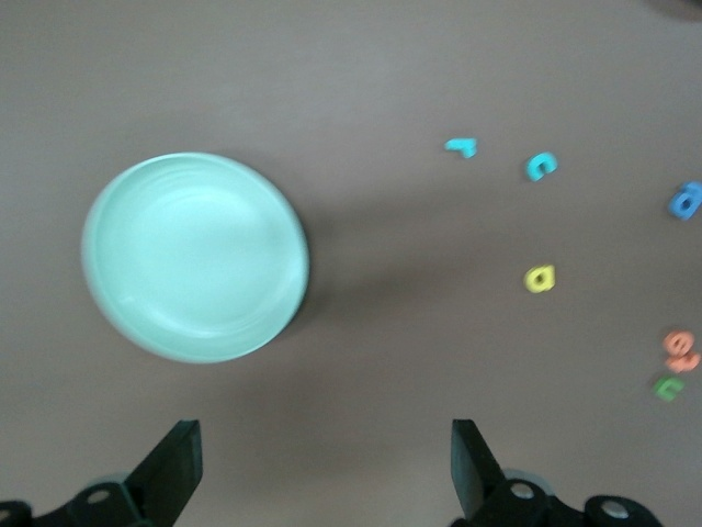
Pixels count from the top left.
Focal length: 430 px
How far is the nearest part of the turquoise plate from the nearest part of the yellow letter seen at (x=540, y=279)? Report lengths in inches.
9

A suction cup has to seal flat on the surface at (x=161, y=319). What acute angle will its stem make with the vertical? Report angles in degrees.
23

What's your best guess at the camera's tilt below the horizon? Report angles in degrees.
75

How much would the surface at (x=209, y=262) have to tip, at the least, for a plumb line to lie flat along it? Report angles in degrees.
89

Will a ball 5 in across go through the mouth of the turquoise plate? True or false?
True.

